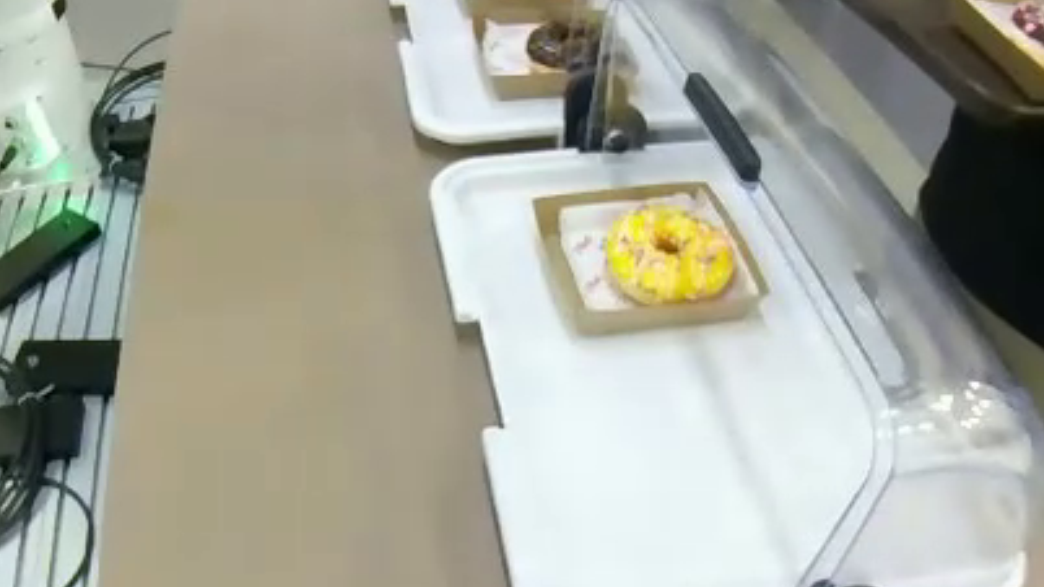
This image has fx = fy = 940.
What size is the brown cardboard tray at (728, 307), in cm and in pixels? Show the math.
True size ≈ 15.0 cm
Edge pixels: (547, 268), (746, 246)
Size in pixels = √((746 − 547)² + (268 − 246)²) = 200 px
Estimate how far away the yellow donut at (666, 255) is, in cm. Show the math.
True size ≈ 9.3 cm
Edge pixels: (606, 254), (733, 254)
Size in pixels = 733 − 606 = 127 px
Distance = focal length × true size ÷ size in pixels = 940 × 9.3 ÷ 127 = 68.8 cm
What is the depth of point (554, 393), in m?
0.603
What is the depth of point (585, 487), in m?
0.553
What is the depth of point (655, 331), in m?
0.639
